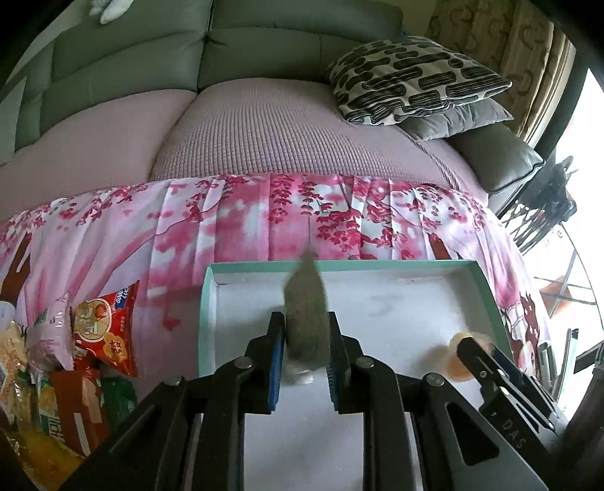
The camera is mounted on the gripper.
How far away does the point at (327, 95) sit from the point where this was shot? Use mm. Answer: Approximately 484 millimetres.
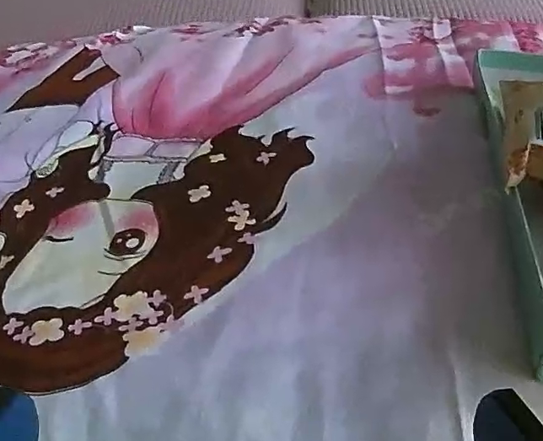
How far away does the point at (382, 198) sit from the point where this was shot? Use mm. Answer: Approximately 258 millimetres.
